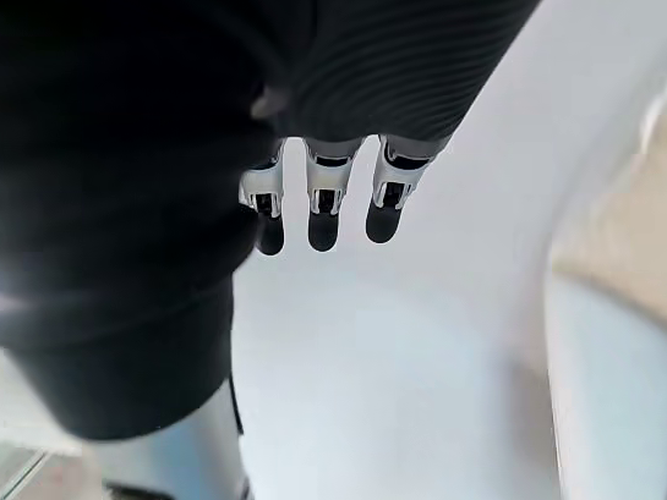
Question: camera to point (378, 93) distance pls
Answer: 0.072 metres from the camera.

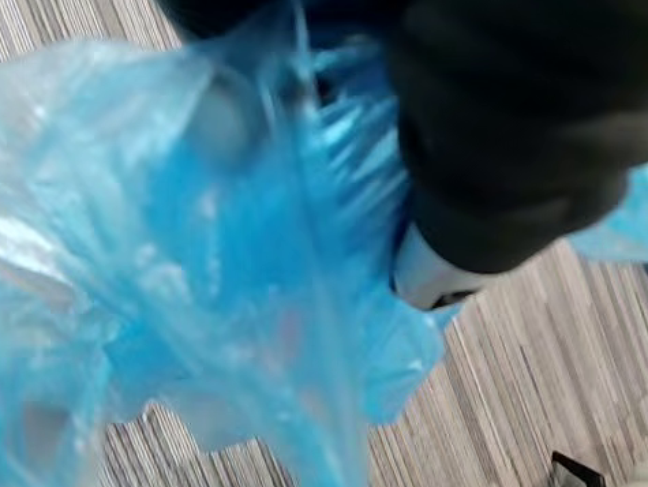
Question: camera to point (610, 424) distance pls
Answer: 1.030 metres from the camera.

